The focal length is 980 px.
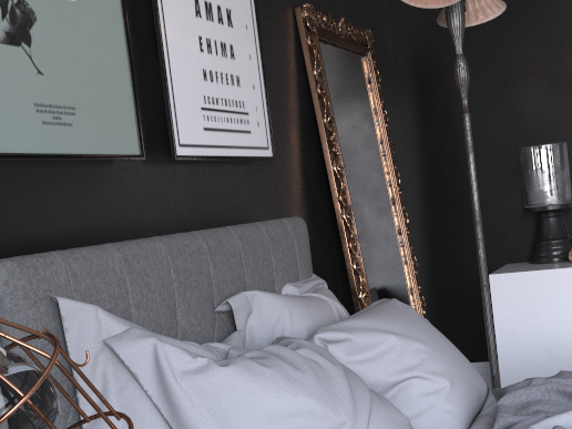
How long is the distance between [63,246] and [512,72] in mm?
3550

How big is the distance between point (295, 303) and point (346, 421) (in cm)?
88

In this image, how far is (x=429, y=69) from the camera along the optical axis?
5604mm

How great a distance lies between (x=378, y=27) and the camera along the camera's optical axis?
544 centimetres

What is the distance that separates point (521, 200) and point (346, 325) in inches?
113

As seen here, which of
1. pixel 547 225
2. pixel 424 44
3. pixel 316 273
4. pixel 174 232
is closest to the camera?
pixel 174 232

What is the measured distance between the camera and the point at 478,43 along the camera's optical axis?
18.0 feet

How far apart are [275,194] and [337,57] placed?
1045 millimetres

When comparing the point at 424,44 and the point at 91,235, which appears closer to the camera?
the point at 91,235

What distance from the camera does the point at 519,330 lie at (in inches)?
190

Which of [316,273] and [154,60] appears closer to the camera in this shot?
[154,60]

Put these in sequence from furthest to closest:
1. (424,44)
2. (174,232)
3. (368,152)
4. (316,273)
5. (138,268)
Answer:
(424,44), (368,152), (316,273), (174,232), (138,268)

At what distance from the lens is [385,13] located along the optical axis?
5.60 metres

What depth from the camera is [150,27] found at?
3.05 meters

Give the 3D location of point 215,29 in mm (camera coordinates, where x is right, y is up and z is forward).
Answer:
(-236, 623, 3361)

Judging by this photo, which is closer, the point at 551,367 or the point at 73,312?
the point at 73,312

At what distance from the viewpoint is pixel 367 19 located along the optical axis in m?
5.25

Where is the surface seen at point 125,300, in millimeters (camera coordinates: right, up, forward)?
(-392, -212, 2420)

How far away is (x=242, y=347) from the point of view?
2724 mm

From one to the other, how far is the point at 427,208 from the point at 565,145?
35.1 inches

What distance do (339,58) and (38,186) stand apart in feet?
7.98

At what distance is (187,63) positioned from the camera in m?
3.14

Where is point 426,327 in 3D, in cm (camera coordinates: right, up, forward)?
(43, -35, 301)
